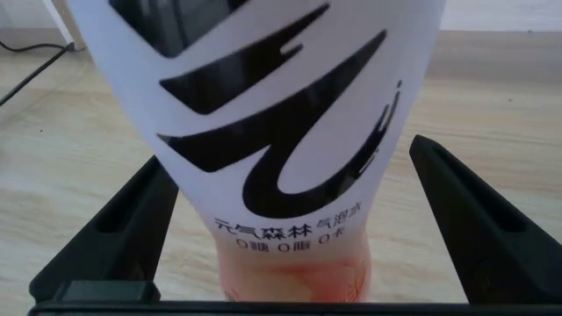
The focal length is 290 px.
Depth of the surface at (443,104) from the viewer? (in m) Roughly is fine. I'd estimate 0.26 metres.
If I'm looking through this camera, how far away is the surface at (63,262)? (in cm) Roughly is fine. I'd say 7 centimetres.
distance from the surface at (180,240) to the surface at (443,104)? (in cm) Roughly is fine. About 25 centimetres apart.
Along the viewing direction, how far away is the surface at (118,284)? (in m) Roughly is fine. 0.06 metres.
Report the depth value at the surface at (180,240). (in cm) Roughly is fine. I'd say 18 centimetres.
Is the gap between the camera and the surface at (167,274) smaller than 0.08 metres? no
